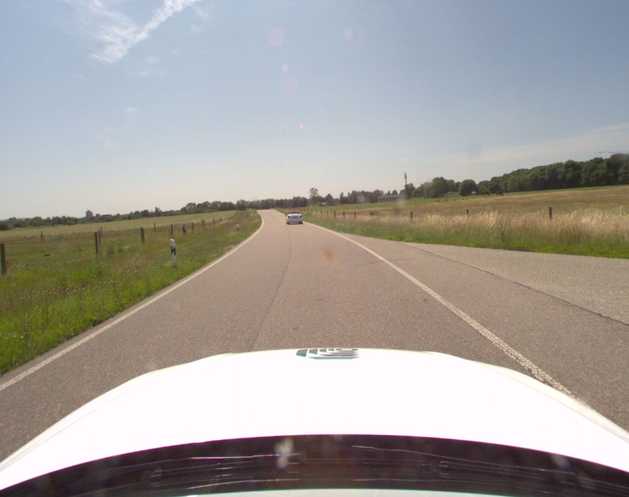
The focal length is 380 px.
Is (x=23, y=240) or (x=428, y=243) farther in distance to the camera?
(x=23, y=240)

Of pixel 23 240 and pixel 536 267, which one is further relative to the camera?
pixel 23 240

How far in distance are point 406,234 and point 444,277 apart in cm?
1017

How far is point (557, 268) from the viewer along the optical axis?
8500 mm

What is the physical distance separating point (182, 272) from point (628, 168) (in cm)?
1380

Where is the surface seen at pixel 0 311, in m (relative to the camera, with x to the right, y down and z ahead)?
(-5.82, 1.13, 7.33)

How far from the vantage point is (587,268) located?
8320mm

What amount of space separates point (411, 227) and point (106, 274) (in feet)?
43.7

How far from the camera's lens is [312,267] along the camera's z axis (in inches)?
401

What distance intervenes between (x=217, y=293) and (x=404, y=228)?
45.0 ft

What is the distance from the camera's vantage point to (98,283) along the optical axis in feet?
31.1

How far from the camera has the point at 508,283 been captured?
724cm

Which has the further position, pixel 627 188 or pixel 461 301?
pixel 627 188

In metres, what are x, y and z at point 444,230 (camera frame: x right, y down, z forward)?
(5.56, -0.78, 16.05)

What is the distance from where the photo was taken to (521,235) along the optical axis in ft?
40.8

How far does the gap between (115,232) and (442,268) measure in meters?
56.7

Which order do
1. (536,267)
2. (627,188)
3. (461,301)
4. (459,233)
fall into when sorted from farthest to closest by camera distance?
(459,233)
(627,188)
(536,267)
(461,301)

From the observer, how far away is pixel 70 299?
26.1 ft

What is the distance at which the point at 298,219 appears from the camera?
4031cm

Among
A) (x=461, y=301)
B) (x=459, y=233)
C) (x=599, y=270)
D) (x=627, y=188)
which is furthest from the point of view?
(x=459, y=233)

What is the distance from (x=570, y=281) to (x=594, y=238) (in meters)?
4.56

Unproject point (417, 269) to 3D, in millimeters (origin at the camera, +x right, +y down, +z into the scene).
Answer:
(2448, 482, 9063)

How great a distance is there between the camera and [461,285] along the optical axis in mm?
7090
